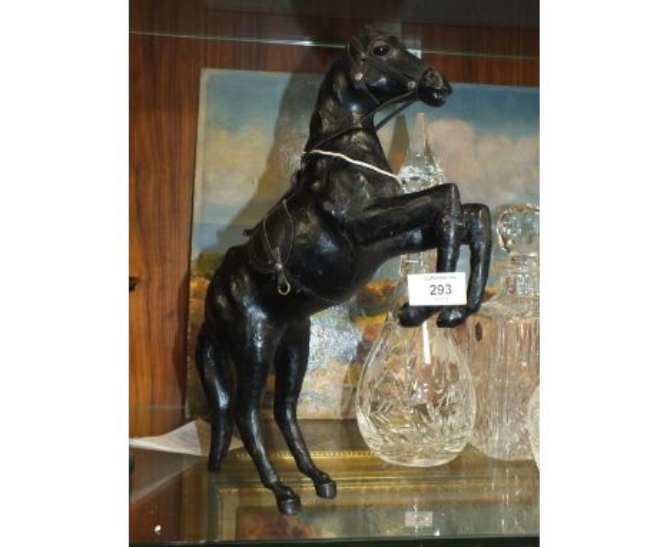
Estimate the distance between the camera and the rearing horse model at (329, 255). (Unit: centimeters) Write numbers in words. One hundred seven centimetres
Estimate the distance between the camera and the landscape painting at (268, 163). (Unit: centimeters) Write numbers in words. One hundred thirty-seven centimetres
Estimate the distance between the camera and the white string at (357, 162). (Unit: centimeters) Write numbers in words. One hundred eight centimetres
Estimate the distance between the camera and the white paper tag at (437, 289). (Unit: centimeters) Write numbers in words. One hundred four centimetres
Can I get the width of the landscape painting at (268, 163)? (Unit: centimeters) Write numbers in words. Forty-two centimetres
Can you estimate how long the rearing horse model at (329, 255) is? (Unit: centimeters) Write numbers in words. Forty centimetres
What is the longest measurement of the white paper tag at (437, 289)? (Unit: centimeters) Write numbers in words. Five centimetres
